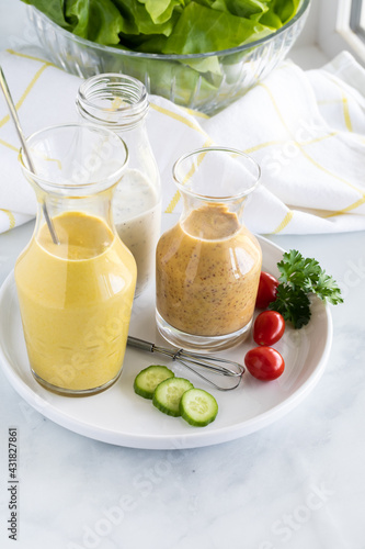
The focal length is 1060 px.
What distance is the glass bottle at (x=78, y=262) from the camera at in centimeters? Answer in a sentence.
The camera is separated from the glass bottle at (x=78, y=262) by 62.8 cm.

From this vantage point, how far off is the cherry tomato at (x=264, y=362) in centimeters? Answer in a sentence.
Measured from the camera, the cherry tomato at (x=264, y=362) is 70.0 cm away.

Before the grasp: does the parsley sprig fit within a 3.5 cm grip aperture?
Nope

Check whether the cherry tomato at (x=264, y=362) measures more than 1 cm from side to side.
Yep

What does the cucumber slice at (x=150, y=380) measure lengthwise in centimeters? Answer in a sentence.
Lengthwise, the cucumber slice at (x=150, y=380) comes in at around 2.6 cm.

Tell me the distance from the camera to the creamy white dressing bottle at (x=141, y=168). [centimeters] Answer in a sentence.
Along the camera's viewing axis, the creamy white dressing bottle at (x=141, y=168) is 72.5 cm out.

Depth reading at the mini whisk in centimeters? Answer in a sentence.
The mini whisk lies at roughly 71.1 cm from the camera.

